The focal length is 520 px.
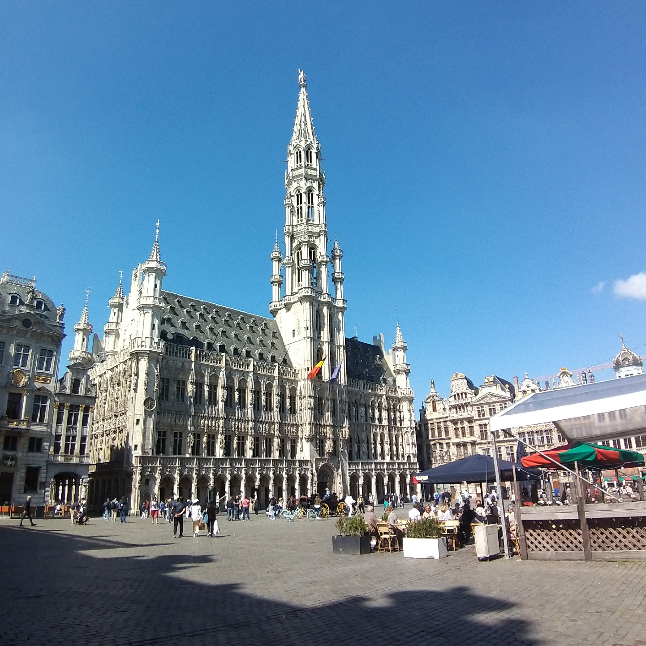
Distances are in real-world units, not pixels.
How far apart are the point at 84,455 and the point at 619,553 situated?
44.6 meters

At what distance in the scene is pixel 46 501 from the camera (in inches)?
1647

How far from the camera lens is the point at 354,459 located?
71.2 metres

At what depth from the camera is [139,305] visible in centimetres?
5425

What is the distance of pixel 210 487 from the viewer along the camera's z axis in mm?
53244

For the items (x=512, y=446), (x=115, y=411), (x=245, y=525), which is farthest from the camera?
(x=512, y=446)

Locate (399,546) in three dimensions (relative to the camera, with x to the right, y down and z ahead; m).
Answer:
(2.79, 8.13, 18.74)

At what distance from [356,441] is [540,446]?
26.2 meters

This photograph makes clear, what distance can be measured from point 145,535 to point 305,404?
3985 cm

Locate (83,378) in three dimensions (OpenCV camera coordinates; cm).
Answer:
(-2457, 575, 5286)

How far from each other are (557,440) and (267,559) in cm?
6720

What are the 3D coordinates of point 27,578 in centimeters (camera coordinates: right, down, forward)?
(-748, 648, 1292)

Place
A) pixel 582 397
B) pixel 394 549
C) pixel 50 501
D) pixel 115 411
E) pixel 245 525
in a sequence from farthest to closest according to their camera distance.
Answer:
pixel 115 411 → pixel 50 501 → pixel 245 525 → pixel 394 549 → pixel 582 397

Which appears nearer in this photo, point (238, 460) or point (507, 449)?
point (238, 460)

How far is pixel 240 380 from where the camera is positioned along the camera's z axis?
61.2 metres

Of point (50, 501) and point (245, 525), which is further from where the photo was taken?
point (50, 501)

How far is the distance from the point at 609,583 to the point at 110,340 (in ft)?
200

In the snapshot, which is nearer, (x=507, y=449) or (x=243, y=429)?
(x=243, y=429)

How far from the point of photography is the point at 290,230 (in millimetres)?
77768

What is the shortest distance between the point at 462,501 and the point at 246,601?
31671 millimetres

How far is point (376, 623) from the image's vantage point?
8.51 metres

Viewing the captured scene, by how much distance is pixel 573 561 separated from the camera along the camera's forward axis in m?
14.4

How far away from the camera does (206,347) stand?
60.7 metres
